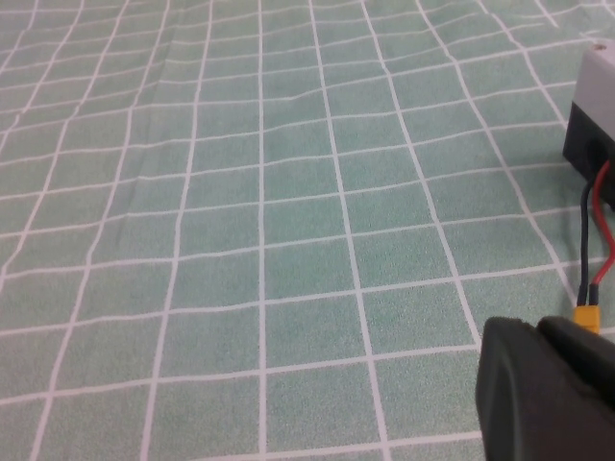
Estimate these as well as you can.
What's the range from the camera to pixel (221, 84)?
About 47 cm
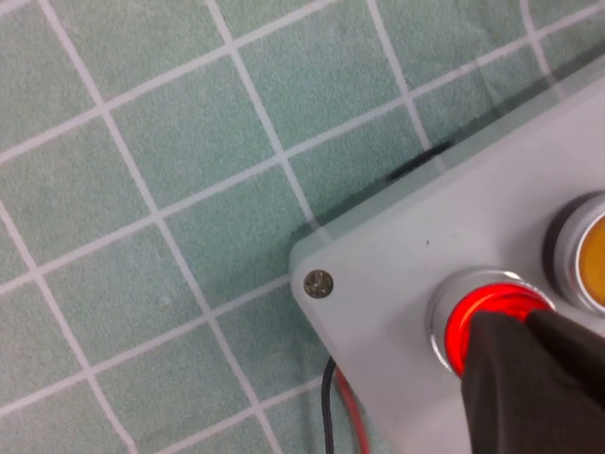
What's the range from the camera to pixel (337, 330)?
About 14 cm
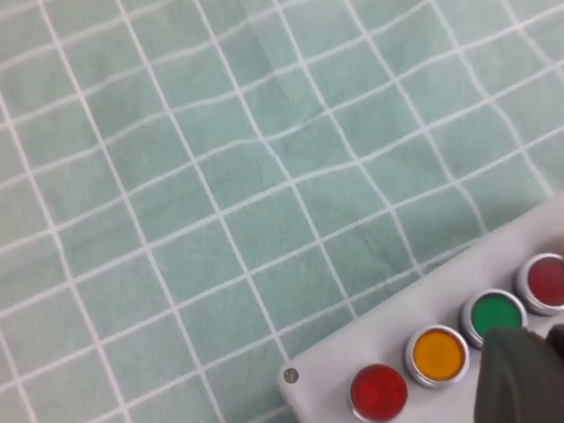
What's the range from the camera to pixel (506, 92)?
About 43 cm
